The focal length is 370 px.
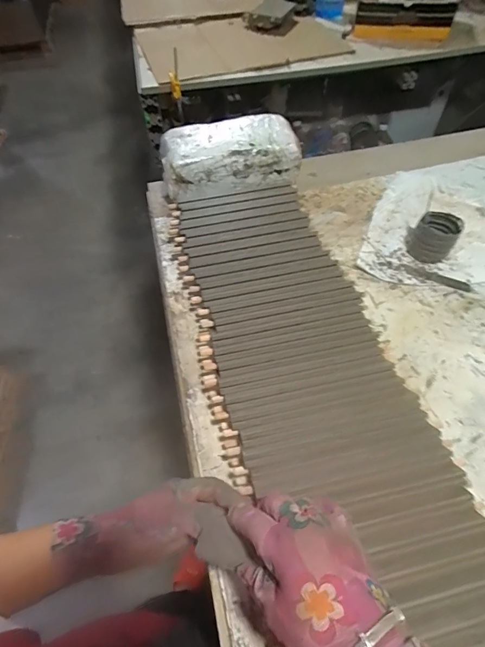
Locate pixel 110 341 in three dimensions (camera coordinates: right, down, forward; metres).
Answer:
(-0.614, 0.082, 1.711)

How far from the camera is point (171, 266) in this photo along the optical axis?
0.603m

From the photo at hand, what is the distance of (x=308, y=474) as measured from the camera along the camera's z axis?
362 mm

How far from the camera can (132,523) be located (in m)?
0.318

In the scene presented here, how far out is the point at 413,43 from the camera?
1.153 m

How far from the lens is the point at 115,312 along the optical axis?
1.811 m

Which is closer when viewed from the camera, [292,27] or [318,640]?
[318,640]

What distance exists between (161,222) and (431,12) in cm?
112.5

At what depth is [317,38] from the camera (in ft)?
3.960

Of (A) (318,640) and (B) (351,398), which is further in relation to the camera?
(B) (351,398)

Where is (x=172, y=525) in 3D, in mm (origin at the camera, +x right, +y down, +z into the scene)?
(-61, 175, 319)

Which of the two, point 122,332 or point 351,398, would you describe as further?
point 122,332

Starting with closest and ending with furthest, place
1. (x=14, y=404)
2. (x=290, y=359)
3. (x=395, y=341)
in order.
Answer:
(x=290, y=359)
(x=395, y=341)
(x=14, y=404)

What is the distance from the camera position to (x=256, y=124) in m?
0.650

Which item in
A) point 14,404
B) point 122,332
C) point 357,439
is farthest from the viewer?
point 122,332

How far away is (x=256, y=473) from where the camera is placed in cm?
36.8

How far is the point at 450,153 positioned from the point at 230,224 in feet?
1.907

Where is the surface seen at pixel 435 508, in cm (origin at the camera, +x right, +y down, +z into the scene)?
(18.2, 17.4, 34.5)

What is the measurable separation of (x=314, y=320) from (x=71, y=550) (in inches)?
13.72

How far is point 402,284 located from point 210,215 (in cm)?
32.5

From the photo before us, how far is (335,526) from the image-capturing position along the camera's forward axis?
0.906 feet

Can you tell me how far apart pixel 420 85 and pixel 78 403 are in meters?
1.902

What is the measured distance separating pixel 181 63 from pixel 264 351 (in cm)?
123.0
